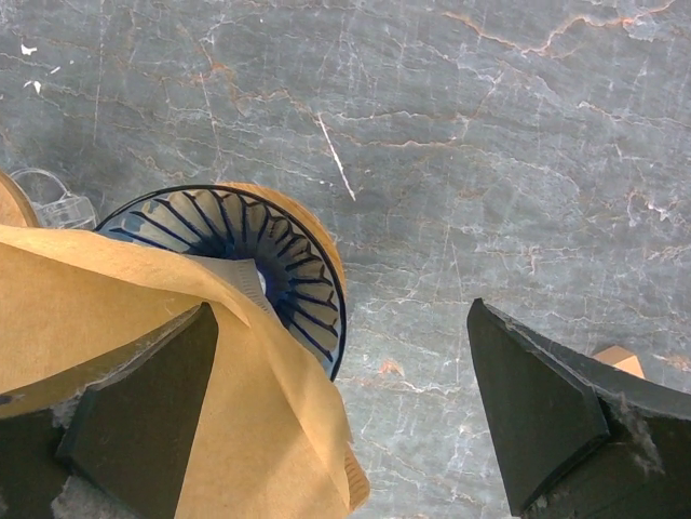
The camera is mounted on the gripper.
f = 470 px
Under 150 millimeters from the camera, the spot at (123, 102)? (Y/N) N.
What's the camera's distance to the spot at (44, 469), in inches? The spot at (44, 469) sits about 2.6 inches away.
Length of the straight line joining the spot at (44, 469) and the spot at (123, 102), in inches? My estimate is 12.9 inches.
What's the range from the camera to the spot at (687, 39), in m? It's roughly 0.347 meters from the lens.
